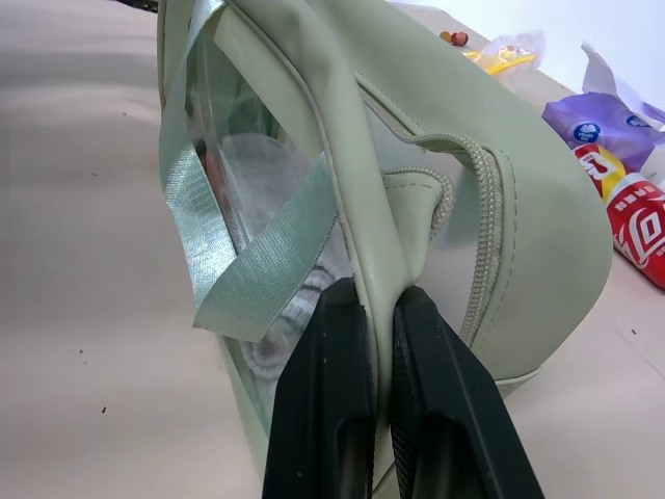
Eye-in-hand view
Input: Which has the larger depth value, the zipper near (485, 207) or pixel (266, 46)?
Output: Pixel (266, 46)
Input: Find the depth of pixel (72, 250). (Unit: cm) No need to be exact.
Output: ~24 centimeters
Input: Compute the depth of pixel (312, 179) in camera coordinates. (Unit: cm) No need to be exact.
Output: ~10 centimeters
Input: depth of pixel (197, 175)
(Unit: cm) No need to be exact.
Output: ~19 centimeters
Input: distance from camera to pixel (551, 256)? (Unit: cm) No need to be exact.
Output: ~10 centimeters
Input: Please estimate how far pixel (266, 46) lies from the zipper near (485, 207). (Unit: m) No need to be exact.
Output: ~0.09 meters
